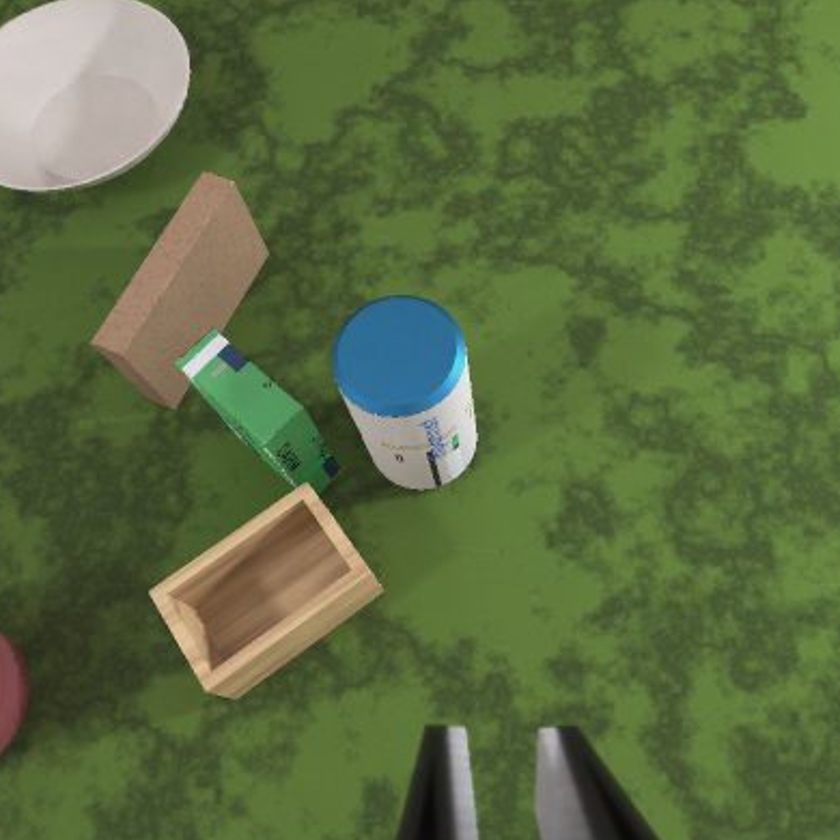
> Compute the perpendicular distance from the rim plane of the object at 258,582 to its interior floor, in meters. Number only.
0.04
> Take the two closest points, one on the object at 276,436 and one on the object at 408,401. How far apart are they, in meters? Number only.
0.02
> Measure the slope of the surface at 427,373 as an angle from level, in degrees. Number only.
0
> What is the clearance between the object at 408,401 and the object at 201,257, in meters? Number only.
0.12
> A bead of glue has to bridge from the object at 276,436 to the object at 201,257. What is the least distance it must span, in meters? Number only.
0.04
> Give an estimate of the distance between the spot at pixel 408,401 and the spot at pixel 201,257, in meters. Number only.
0.19
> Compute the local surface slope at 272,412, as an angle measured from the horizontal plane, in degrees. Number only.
0
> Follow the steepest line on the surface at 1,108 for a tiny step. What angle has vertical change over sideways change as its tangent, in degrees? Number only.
42
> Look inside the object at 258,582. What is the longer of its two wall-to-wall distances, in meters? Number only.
0.09
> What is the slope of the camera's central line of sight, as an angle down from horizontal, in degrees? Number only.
67
